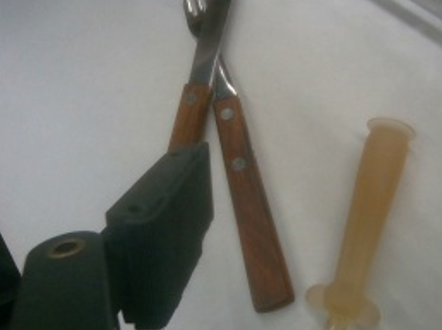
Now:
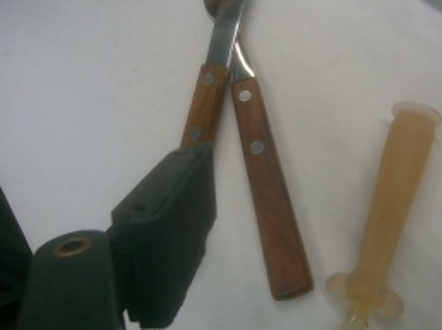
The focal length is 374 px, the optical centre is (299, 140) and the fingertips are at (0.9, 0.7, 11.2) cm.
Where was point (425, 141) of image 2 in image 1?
[399, 155]
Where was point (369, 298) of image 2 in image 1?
[346, 308]
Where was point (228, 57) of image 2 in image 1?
[211, 76]
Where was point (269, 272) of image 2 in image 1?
[252, 286]
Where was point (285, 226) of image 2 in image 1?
[266, 240]
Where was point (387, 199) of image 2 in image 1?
[363, 212]
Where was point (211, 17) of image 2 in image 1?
[194, 38]
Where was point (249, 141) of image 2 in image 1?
[231, 157]
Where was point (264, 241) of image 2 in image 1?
[246, 256]
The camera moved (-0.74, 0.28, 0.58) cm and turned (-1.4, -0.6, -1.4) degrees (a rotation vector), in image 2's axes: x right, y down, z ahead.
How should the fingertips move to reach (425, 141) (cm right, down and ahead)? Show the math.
In image 1: (399, 155)
Lens distortion: small
With the camera's turn undone = (399, 155) rotated by (1.4, 0.6, 1.4) degrees = (403, 148)
Shift in x = 403 - 425 = -22 px
Pixels from centre = 403 - 299 = 104 px
Depth = (focal length * move right - pixels from centre * move ahead) / shift = (374 * (-0.74) - 104 * 0.58) / (-22) = (-276.76 - 60.32) / (-22) = -337.08 / (-22) = 15.3 cm
Right of the camera = (x - centre x) * depth / focal length = (425 - 299) * 15.3 / 374 = 5.2 cm
Down from the camera = (y - centre y) * depth / focal length = (141 - 140) * 15.3 / 374 = 0.0 cm
Offset = (right, down, depth) - fingertips = (5.2, 0.0, 15.3) - (0.9, 0.7, 11.2) = (4.3, -0.7, 4.1) cm
If I closed now, would that point be between the fingertips? no
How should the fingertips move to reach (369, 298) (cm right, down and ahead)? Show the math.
In image 1: (346, 308)
Lens distortion: small
With the camera's turn undone = (346, 308) rotated by (1.4, 0.6, 1.4) degrees = (345, 298)
Shift in x = 345 - 369 = -24 px
Pixels from centre = 345 - 299 = 46 px
Depth = (focal length * move right - pixels from centre * move ahead) / shift = (374 * (-0.74) - 46 * 0.58) / (-24) = (-276.76 - 26.68) / (-24) = -303.44 / (-24) = 12.6 cm
Right of the camera = (x - centre x) * depth / focal length = (369 - 299) * 12.6 / 374 = 2.4 cm
Down from the camera = (y - centre y) * depth / focal length = (298 - 140) * 12.6 / 374 = 5.3 cm
Offset = (right, down, depth) - fingertips = (2.4, 5.3, 12.6) - (0.9, 0.7, 11.2) = (1.5, 4.6, 1.4) cm
If I closed now, would that point be between the fingertips? no
